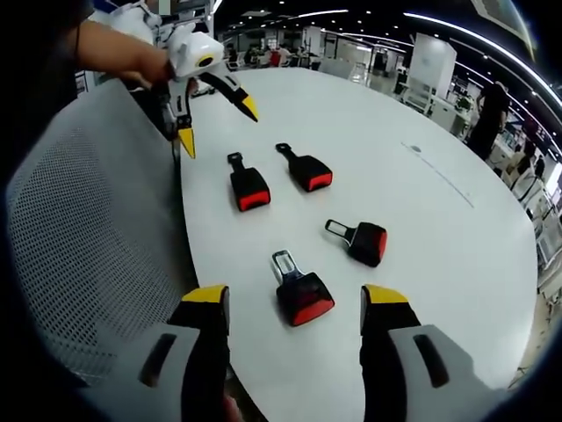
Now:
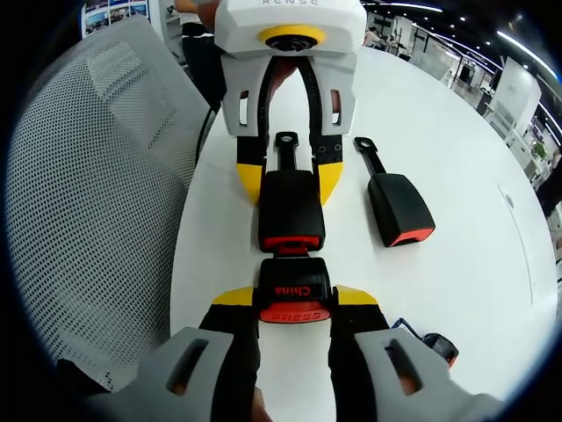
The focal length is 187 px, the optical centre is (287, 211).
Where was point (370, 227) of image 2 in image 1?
[294, 187]
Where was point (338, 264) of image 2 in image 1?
[282, 207]
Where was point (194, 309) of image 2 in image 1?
[210, 253]
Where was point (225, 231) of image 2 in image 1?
[215, 210]
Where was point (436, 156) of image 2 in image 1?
[338, 139]
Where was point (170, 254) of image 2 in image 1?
[181, 237]
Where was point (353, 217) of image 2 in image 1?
[283, 185]
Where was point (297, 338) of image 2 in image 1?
[273, 247]
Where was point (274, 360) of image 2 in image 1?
[265, 263]
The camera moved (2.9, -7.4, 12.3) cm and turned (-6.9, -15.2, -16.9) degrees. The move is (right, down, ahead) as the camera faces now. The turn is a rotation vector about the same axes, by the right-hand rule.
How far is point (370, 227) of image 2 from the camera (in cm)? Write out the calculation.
Match in image 1: (294, 187)
Lens distortion: too large to triangulate
Depth by eye ~ 16.6 cm
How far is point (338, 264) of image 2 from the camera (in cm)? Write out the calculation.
Match in image 1: (282, 207)
Lens distortion: small
With the camera's turn undone = (282, 207) rotated by (6.9, 15.2, 16.9) degrees = (337, 190)
Shift in y = 190 - 264 = -74 px
Pixels from centre = 190 - 211 = -21 px
Depth = (focal length * move down - pixels from centre * move ahead) / shift = (187 * (-7.4) - (-21) * 12.3) / (-74) = (-1383.8 - (-258.3)) / (-74) = -1125.5 / (-74) = 15.2 cm
